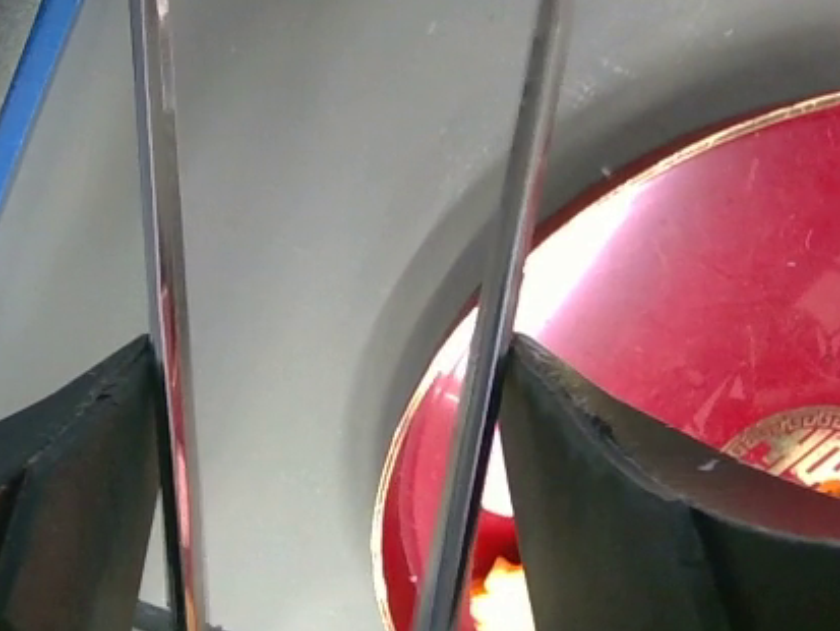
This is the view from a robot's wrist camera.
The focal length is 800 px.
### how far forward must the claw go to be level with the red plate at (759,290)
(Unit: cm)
6.9 cm

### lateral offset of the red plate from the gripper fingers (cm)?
Right 13.4 cm

